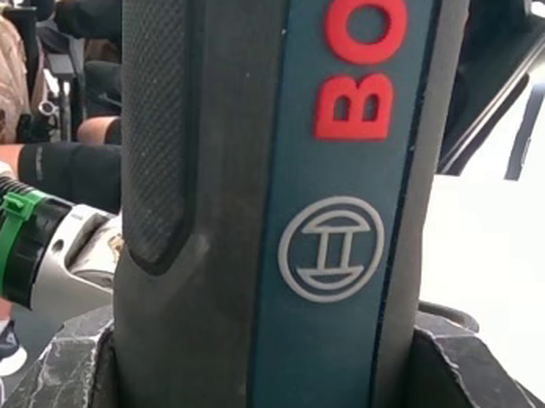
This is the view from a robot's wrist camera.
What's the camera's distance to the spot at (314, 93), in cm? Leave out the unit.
5.9
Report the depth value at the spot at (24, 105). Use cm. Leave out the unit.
124.7
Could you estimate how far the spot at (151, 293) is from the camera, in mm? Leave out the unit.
65
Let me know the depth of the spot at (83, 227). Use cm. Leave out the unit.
26.9
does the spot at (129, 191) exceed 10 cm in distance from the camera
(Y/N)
N
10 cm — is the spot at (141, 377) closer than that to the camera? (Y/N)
Y
